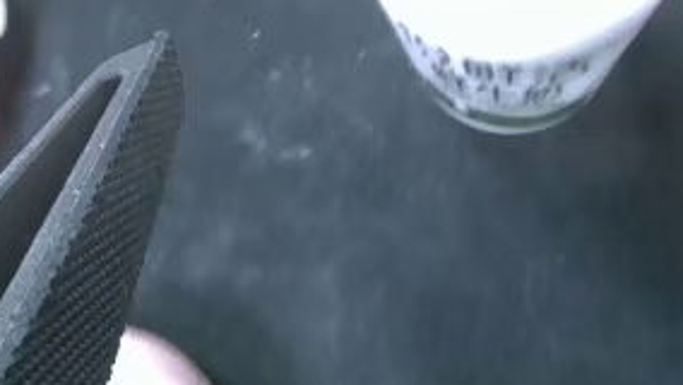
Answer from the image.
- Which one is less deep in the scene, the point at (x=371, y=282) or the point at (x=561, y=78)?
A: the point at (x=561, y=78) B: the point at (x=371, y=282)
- A
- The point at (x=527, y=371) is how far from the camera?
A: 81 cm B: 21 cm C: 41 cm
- B
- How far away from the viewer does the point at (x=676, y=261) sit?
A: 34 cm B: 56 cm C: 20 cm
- C
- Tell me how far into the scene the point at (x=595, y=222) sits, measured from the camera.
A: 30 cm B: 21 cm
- B
